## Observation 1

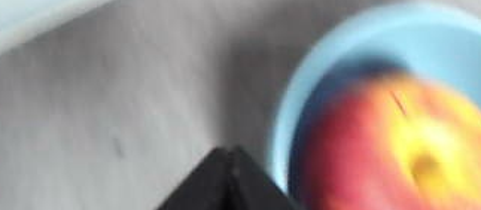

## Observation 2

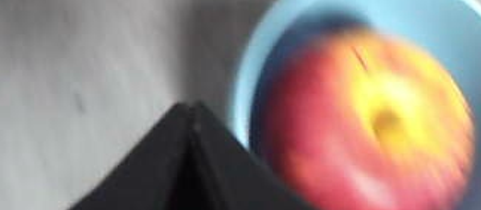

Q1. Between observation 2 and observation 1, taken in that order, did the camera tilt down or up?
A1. up

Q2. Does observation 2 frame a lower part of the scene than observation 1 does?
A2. yes

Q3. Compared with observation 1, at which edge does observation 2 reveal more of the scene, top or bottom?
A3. bottom

